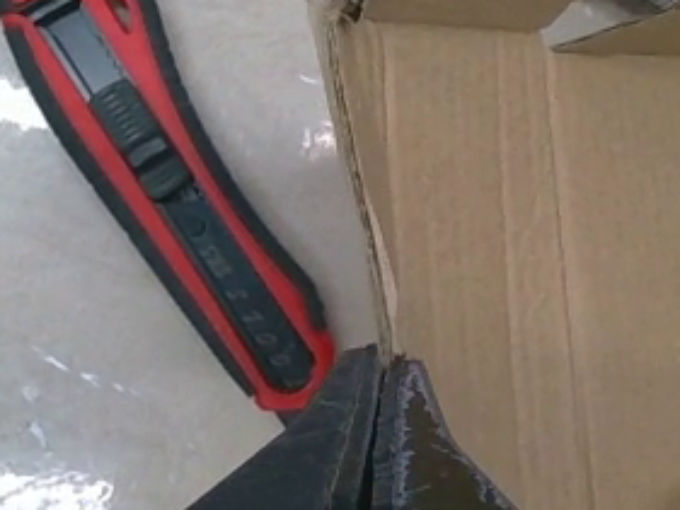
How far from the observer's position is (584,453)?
7.17 inches

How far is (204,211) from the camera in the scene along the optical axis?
0.260m

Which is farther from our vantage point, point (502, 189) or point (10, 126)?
point (10, 126)

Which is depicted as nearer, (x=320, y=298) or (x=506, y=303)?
(x=506, y=303)

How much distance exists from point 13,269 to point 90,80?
5.7 cm

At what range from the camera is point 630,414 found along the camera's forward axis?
0.609ft

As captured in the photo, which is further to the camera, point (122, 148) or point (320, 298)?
point (320, 298)

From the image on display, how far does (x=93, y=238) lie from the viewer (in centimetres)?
27.1

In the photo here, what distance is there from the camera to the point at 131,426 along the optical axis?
0.888ft

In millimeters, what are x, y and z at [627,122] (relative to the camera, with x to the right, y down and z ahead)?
(59, -27, 187)

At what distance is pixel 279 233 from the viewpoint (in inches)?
10.83

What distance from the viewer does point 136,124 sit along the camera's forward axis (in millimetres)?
253

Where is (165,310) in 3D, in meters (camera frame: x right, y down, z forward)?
(-0.048, 0.015, 0.272)

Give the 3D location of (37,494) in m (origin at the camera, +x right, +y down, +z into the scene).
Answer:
(-0.082, 0.065, 0.268)

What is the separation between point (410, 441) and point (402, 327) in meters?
0.050

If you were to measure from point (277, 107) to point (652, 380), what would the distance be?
0.452ft

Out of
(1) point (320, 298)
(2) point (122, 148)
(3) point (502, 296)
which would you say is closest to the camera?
(3) point (502, 296)

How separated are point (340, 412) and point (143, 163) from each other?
0.153 metres

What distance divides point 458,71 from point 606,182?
42 millimetres

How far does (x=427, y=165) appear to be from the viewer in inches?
6.29

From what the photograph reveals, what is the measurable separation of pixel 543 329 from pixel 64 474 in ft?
0.502

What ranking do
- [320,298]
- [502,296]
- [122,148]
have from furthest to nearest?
[320,298] → [122,148] → [502,296]

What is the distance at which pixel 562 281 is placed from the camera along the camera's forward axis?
181mm
